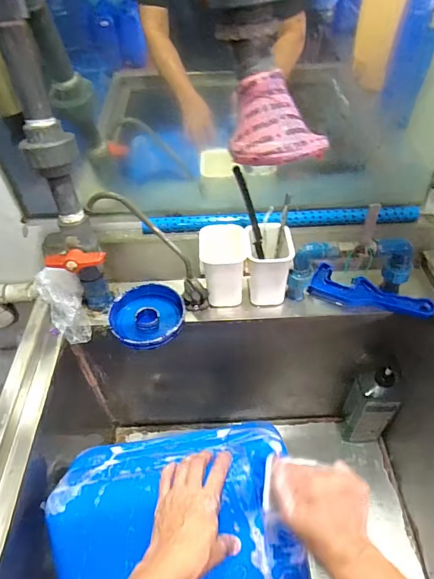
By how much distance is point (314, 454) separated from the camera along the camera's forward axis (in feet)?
2.848

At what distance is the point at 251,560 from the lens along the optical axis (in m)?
0.487

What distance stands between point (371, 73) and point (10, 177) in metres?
1.474

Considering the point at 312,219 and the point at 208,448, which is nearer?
the point at 208,448

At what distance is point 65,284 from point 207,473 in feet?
1.201

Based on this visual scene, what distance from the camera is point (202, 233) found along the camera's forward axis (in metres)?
0.637

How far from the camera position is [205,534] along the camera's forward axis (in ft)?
1.367

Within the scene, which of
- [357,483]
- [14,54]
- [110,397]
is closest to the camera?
[357,483]

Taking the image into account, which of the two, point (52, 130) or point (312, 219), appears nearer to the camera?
point (52, 130)

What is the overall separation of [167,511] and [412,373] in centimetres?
50.4

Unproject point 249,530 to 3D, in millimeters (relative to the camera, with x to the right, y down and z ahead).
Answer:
(40, 291, 485)

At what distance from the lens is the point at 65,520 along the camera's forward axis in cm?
48.8

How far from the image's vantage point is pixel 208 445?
0.575 m

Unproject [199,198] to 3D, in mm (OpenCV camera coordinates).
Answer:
(-32, -163, 723)

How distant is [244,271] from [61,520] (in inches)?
16.36

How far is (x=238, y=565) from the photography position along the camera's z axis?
486 mm

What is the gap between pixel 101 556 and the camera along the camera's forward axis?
1.589 feet

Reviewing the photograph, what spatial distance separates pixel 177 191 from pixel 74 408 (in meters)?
0.420

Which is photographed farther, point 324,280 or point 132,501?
point 324,280

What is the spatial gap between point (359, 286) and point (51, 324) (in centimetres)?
52.0

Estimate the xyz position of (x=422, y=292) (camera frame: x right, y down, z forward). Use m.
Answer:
(0.371, 0.005, 0.727)

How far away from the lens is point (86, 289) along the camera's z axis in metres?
0.661

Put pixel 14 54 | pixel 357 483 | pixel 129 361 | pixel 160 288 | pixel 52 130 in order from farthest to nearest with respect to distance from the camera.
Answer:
pixel 129 361, pixel 160 288, pixel 52 130, pixel 14 54, pixel 357 483
